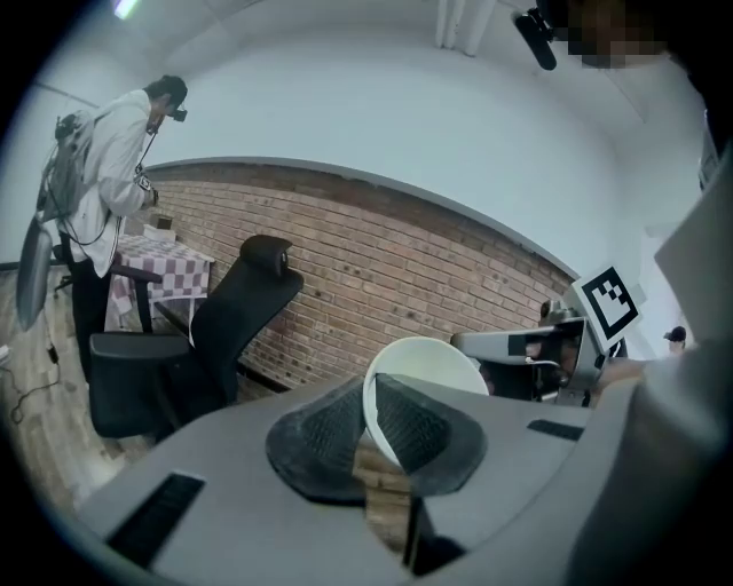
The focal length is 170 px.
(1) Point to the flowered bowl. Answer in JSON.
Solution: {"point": null}
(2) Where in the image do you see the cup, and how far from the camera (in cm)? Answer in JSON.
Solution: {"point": [426, 365], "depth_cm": 12.1}
